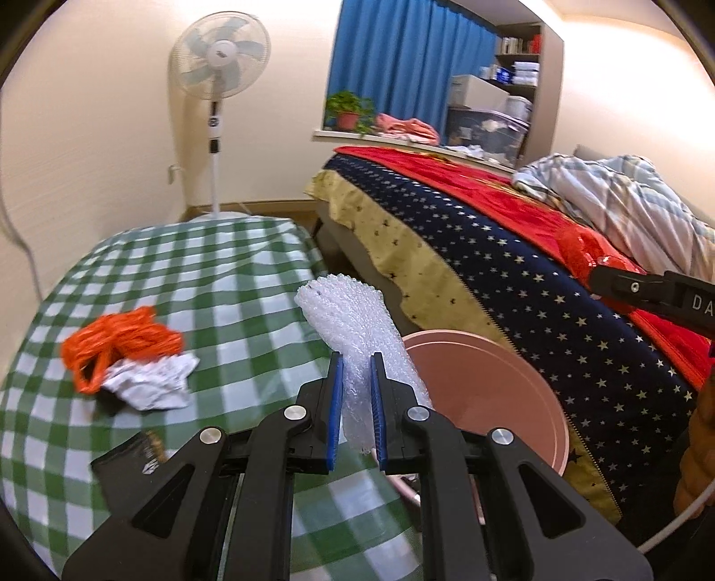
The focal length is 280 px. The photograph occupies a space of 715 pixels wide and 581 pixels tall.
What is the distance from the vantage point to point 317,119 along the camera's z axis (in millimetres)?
1299

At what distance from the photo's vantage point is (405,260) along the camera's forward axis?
1.803 feet

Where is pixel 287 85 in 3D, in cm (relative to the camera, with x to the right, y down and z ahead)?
(-36.8, -108.6, 111.2)

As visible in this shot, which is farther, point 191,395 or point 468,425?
point 468,425

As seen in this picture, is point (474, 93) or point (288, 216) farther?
point (474, 93)

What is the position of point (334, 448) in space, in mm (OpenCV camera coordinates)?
(-7, 45, 69)

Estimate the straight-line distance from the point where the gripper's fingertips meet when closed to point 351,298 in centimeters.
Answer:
3.5

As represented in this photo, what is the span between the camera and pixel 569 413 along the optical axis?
0.236 metres

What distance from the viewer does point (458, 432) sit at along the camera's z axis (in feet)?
0.225

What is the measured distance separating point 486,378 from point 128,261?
0.607 meters

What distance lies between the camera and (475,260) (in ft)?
1.260

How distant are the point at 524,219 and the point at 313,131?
1339 millimetres

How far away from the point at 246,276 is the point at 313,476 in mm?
269

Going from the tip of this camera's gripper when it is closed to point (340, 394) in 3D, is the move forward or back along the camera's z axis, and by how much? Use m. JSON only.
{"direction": "back", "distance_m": 0.036}

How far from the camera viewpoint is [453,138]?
2132 mm

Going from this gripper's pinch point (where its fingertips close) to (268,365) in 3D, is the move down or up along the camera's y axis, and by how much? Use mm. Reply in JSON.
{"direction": "down", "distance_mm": 33}

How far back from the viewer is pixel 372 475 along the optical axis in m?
0.166

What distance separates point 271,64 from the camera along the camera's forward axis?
1004 millimetres

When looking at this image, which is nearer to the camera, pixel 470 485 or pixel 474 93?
pixel 470 485

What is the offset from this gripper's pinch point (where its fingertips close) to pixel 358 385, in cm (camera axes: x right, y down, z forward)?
(0.0, 0.6, -1.3)

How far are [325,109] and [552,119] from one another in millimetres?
2101

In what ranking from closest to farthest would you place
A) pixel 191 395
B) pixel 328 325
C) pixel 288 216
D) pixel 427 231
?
pixel 328 325
pixel 191 395
pixel 427 231
pixel 288 216

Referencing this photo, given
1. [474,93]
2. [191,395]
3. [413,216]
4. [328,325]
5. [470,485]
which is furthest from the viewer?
[474,93]

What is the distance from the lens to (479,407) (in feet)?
1.146

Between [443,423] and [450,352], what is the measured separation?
293 millimetres

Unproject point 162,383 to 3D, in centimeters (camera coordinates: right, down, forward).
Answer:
(-16.6, 7.7, 18.1)

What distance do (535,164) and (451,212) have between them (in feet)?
2.788
